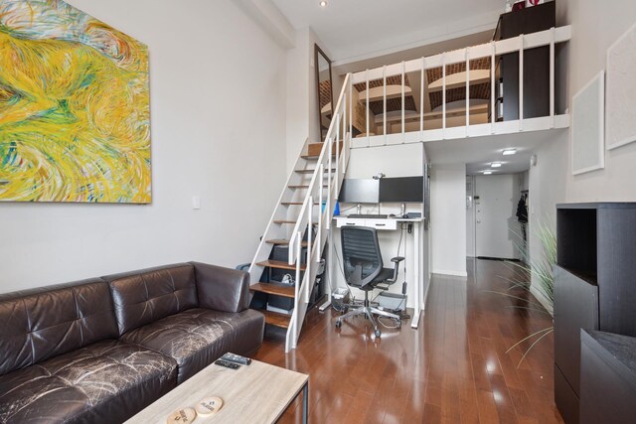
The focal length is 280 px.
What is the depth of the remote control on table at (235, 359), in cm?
145.4
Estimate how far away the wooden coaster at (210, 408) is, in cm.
108.8
